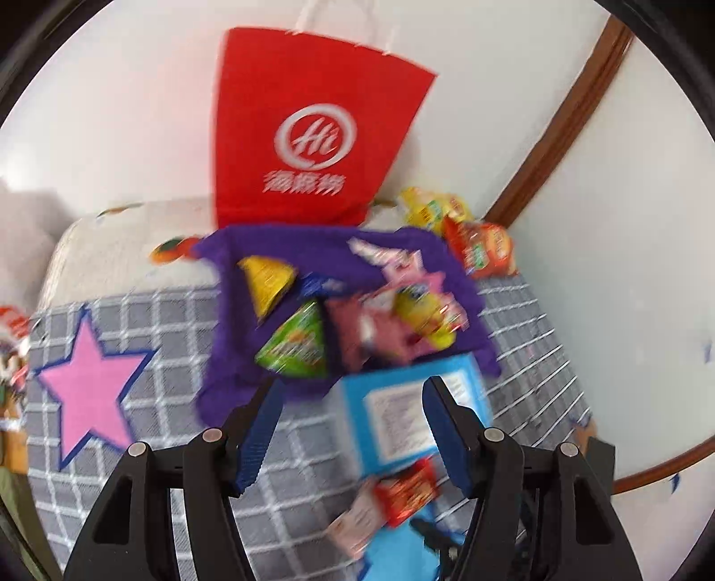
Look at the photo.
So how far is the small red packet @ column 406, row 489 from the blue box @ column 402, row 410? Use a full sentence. The estimated distance from the blue box @ column 402, row 410 to the small red packet @ column 406, row 489 is 8.3 cm.
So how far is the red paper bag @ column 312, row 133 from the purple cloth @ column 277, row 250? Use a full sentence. The estimated distance from the purple cloth @ column 277, row 250 to the red paper bag @ column 312, row 133 is 14.9 cm.
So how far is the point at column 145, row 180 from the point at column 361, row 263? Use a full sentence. The estimated distance from the point at column 361, row 263 to the point at column 145, row 180 is 36.6 cm.
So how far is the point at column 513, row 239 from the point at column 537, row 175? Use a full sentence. The estimated distance from the point at column 537, row 175 to the point at column 513, row 239 is 20.2 cm.
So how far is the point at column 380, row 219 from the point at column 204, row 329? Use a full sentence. The estimated distance from the point at column 204, row 329 to the point at column 380, row 219 is 34.6 cm.
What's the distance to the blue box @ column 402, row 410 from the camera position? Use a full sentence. The photo places the blue box @ column 402, row 410 at a depth of 22.6 cm.
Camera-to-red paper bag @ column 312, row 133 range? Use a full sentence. The camera sees the red paper bag @ column 312, row 133 at a depth of 24.9 cm.
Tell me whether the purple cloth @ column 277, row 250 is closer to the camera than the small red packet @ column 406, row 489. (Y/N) N
